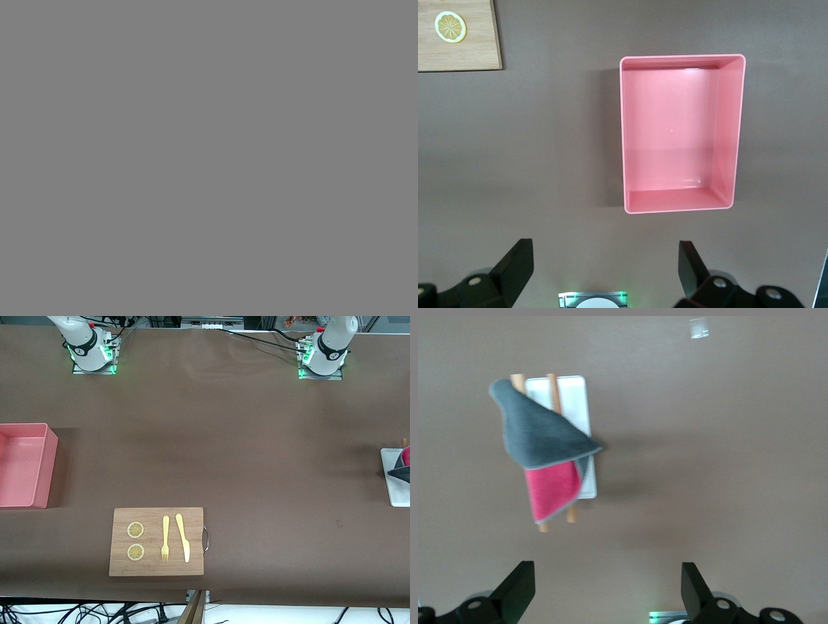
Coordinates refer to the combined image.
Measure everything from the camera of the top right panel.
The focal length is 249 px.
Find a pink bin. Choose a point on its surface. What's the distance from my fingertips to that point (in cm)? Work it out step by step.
Where the fingertips would meet: at (608, 245), depth: about 16.4 cm
Pink bin: at (727, 128), depth: about 54.5 cm
Forward = object depth - fingertip depth = 54.5 - 16.4 = 38.1 cm
Right of the fingertips: about 23.8 cm
Down from the fingertips: about -11.9 cm
Total distance = sqrt(forward^2 + right^2 + down^2) = sqrt(38.1^2 + 23.8^2 + (-11.9)^2) = 46.5 cm
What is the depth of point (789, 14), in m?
0.543
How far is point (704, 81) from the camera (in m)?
0.573
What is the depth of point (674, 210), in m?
0.538
